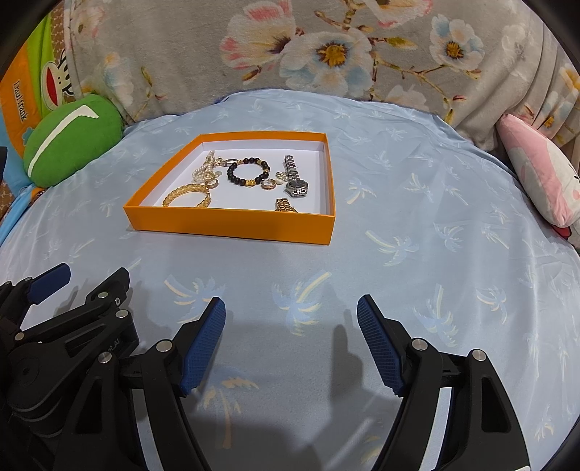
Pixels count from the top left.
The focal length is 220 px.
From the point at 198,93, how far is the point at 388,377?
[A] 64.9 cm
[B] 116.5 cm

[A]

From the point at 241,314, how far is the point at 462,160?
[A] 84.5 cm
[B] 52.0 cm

[B]

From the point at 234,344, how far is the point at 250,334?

1.2 cm.

